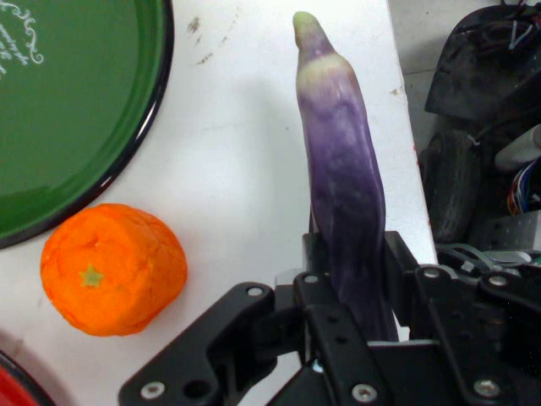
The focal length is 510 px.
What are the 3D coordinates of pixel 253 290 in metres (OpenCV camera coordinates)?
(-0.005, 0.026, 0.148)

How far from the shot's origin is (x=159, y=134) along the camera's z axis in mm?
283

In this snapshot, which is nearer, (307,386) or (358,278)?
(307,386)

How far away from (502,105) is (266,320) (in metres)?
0.625

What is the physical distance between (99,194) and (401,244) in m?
0.158

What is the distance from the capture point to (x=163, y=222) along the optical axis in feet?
0.907

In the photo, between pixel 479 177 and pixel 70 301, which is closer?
pixel 70 301

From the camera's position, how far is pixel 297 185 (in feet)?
0.902

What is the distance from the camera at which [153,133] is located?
28.3cm

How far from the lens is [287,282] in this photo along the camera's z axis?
0.166 m

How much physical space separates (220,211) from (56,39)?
134mm

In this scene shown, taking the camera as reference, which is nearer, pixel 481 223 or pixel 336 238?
pixel 336 238

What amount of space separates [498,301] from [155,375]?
96 mm

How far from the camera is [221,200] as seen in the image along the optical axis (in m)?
0.276

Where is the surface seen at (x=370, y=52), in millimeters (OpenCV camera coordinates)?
(55, -84, 285)

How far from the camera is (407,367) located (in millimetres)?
110

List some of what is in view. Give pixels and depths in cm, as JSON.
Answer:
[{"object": "eggplant", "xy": [342, 178], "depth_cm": 18.7}, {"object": "orange", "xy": [112, 269], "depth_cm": 22.5}]

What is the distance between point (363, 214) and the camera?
0.187 metres
